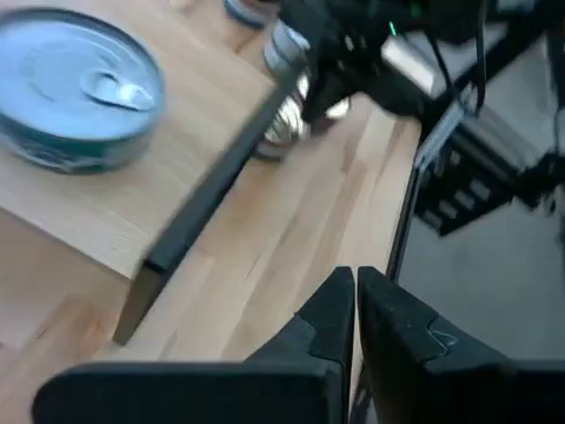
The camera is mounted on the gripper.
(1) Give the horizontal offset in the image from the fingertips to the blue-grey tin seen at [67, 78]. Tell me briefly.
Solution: Just about 5.5 in left.
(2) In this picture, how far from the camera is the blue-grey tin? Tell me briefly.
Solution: The camera is 7.5 in from the blue-grey tin.
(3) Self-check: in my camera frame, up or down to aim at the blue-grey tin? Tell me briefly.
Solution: Up in the wrist-cam view.
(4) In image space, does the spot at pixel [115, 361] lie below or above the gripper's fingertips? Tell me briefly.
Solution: The spot at pixel [115, 361] appears below the gripper's fingertips in the photo.
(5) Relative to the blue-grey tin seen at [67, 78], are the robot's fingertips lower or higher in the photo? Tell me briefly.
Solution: The robot's fingertips are lower in the photo.
